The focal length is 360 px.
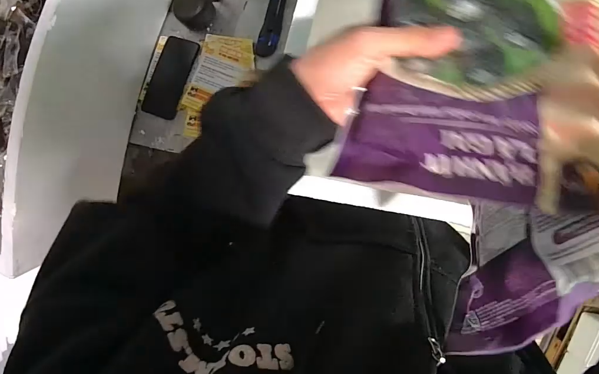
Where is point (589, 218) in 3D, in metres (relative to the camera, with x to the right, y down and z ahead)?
(0.155, 0.015, 0.149)

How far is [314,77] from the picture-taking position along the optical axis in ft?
0.781

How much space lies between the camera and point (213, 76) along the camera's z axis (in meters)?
0.658

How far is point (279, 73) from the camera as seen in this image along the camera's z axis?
0.251 m

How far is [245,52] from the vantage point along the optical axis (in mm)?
649

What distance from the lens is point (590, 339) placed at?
1040 mm

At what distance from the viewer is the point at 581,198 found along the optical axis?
15.6cm

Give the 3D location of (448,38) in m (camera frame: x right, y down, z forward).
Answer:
(0.093, -0.098, 0.206)

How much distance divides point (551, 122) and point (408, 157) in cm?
9.6

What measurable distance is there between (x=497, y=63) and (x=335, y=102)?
113 millimetres

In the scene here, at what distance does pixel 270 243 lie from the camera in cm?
32.5

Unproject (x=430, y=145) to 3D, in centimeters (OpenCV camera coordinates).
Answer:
(8.3, -2.7, 22.0)

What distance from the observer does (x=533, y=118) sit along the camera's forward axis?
0.595ft

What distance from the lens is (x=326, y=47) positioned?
0.234 m
